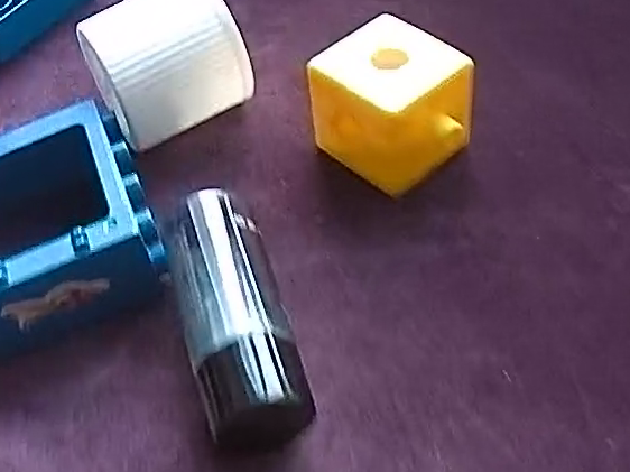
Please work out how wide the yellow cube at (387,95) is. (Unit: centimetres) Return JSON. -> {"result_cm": 5.1}
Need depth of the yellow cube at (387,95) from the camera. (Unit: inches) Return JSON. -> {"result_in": 9.1}
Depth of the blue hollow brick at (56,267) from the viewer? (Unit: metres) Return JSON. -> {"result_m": 0.212}
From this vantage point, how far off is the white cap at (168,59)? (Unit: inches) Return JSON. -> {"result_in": 9.6}
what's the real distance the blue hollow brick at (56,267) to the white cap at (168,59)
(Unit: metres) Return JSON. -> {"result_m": 0.076}
